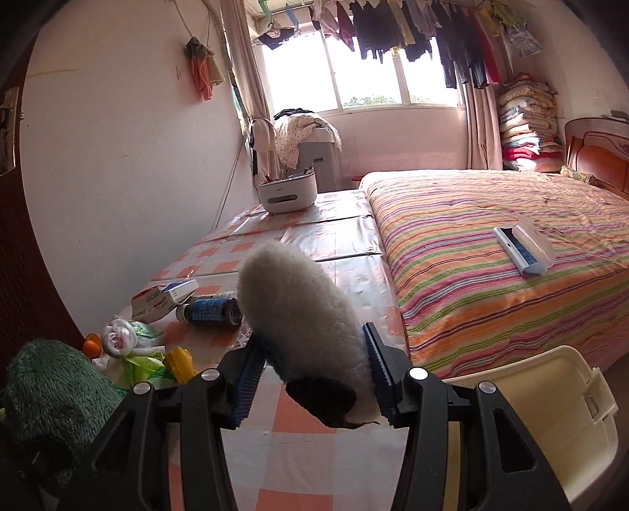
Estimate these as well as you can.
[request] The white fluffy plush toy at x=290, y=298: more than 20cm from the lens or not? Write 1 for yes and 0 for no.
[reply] 0
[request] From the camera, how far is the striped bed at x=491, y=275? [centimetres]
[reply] 29.3
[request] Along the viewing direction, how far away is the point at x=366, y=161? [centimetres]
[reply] 249.2
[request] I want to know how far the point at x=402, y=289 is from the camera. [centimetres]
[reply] 38.3
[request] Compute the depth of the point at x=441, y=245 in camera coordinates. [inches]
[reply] 16.1
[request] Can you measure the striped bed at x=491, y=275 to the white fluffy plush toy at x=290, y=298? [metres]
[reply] 0.341
